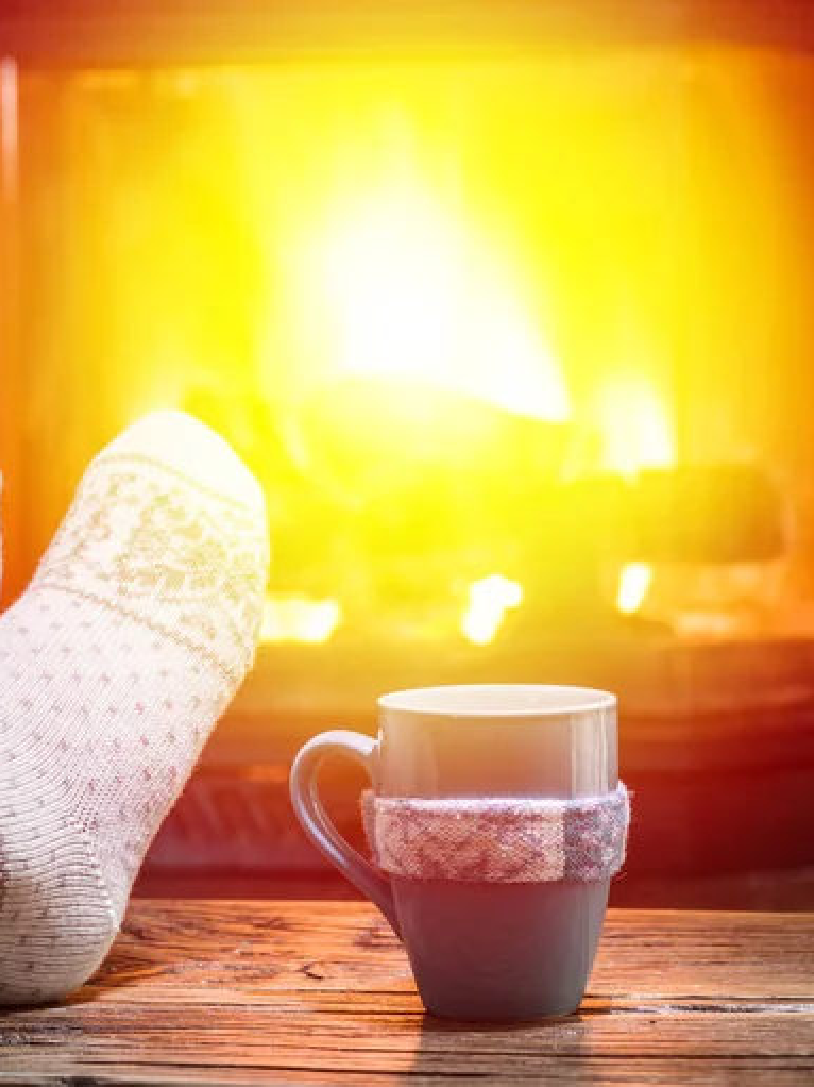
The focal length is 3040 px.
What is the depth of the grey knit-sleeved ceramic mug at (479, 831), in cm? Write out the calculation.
Edge pixels: (290, 802), (630, 802)
Physical size ≈ 12.1 cm
Size in pixels = 630 − 290 = 340 px
Distance = focal length × physical size / size in pixels = 3040 × 12.1 / 340 = 108.2 cm
